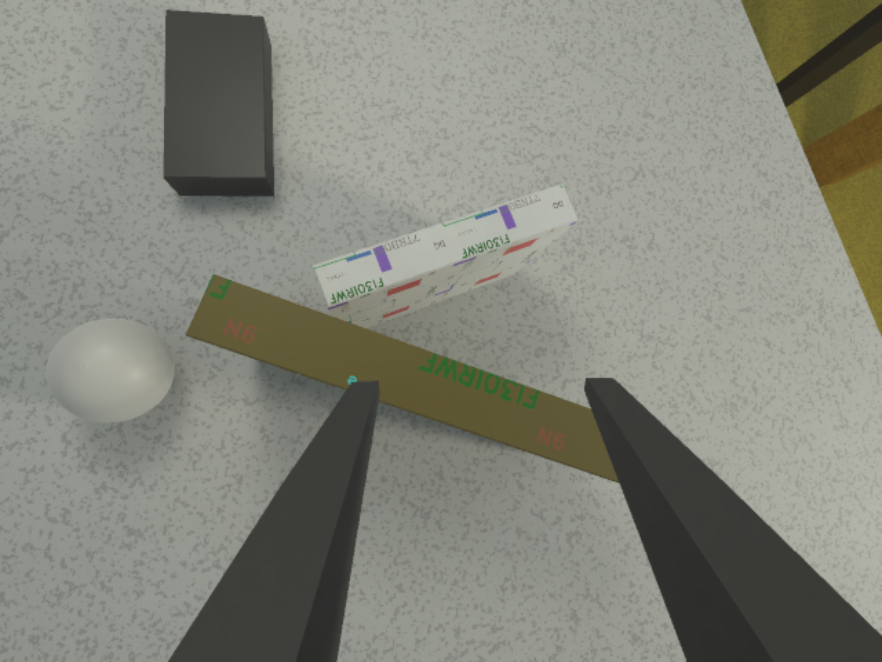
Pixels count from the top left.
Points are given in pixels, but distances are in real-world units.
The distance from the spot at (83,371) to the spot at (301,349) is 13.4 centimeters.
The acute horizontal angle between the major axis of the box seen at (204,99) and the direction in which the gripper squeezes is 87°.
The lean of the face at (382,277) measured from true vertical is 89°.
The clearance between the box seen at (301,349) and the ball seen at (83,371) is 4.1 centimeters.
